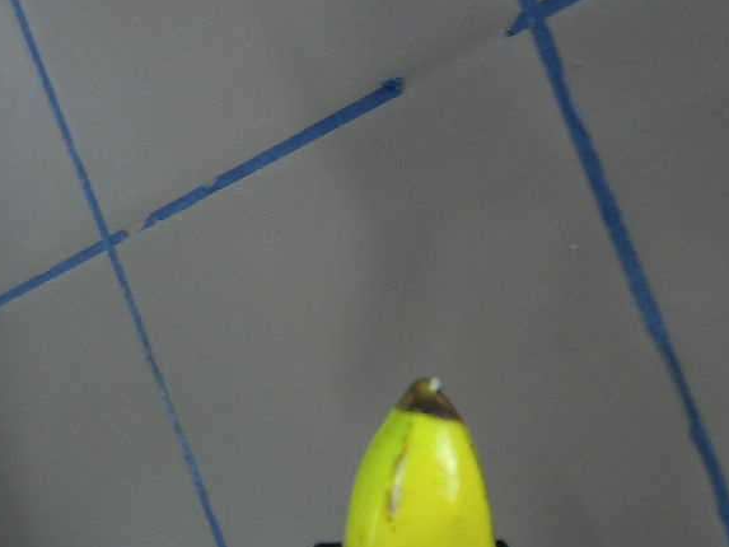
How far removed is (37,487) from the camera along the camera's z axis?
2.074 ft

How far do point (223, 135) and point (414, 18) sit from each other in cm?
17.0

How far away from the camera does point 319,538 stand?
1.547 feet

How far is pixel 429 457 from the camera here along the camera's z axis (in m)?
0.13

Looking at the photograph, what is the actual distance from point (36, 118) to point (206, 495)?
0.38 m

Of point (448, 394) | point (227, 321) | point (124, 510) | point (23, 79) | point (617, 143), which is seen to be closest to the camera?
point (617, 143)

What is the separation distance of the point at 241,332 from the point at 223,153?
14.2cm

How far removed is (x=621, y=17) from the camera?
0.32 m

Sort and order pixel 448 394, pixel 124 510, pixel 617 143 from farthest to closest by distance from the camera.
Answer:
pixel 124 510
pixel 448 394
pixel 617 143

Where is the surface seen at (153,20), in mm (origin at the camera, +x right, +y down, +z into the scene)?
(-167, -199, 457)

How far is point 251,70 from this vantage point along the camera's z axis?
0.42 meters

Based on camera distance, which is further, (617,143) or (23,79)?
(23,79)

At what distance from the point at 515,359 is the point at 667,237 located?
0.376ft

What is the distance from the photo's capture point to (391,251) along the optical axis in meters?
0.40

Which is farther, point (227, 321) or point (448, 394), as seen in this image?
point (227, 321)

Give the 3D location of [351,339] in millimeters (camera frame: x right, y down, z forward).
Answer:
(-9, 47, 428)

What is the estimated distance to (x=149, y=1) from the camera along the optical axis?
45.5 cm

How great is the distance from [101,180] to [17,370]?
0.816ft

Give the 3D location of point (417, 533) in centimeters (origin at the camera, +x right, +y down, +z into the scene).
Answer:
(1.1, 5.4, 12.5)

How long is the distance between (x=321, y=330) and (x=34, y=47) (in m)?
0.37

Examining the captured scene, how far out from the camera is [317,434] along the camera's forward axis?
0.46 m

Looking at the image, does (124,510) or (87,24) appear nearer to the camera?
(87,24)

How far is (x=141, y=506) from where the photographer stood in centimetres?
56.1
